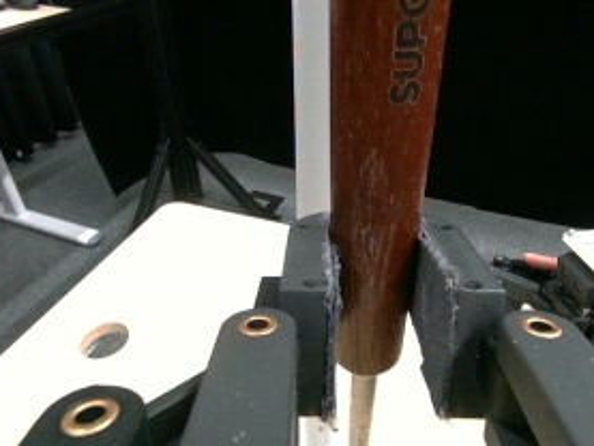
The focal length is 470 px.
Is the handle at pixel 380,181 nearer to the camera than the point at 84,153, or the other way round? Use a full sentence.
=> Between the point at 84,153 and the handle at pixel 380,181, the lens is nearest to the handle at pixel 380,181.
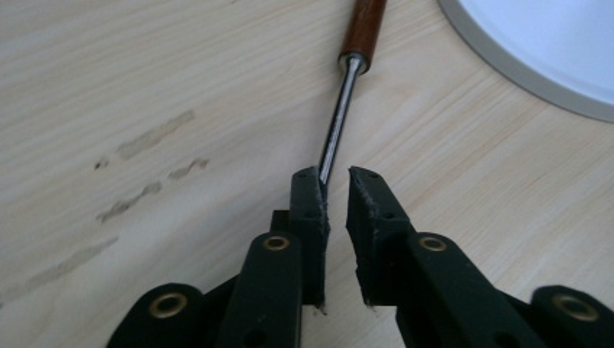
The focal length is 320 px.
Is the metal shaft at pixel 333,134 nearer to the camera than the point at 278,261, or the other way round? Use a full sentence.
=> Between the point at 278,261 and the metal shaft at pixel 333,134, the lens is nearest to the point at 278,261.
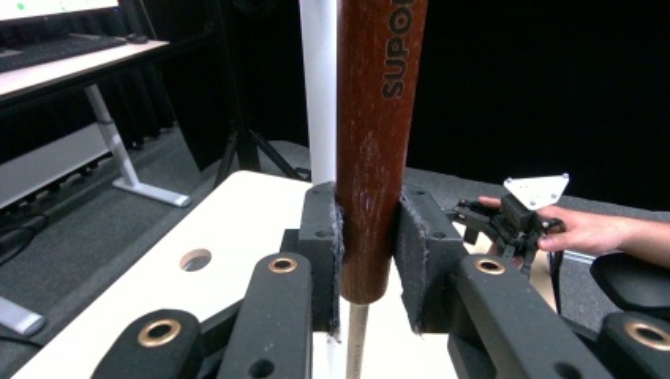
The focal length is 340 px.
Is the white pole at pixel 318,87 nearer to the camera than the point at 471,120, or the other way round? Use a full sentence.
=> Between the point at 471,120 and the white pole at pixel 318,87, the lens is nearest to the white pole at pixel 318,87.
